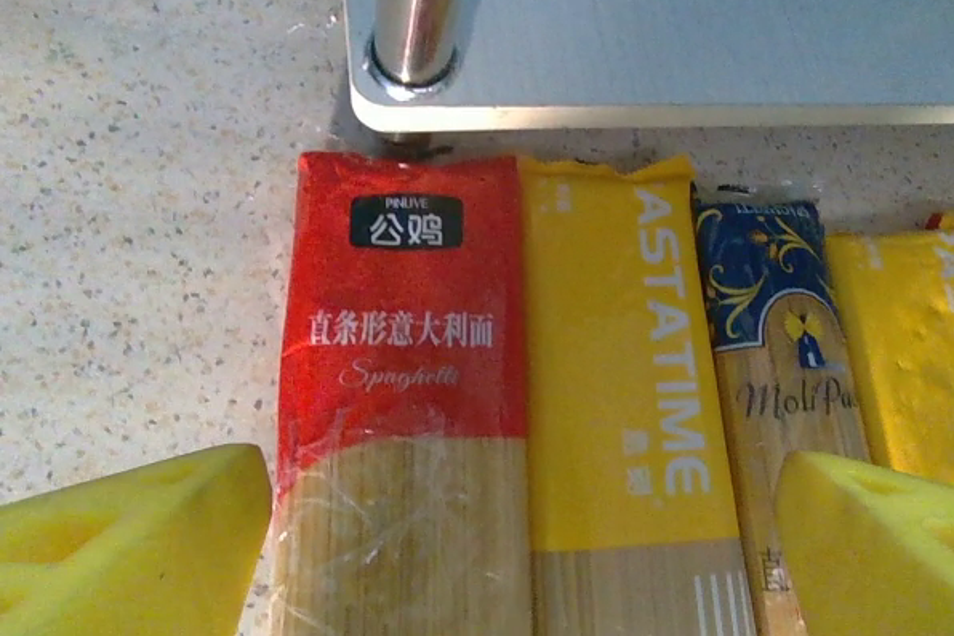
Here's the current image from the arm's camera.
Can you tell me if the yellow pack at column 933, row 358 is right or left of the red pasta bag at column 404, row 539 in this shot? right
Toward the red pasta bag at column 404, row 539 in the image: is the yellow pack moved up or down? down
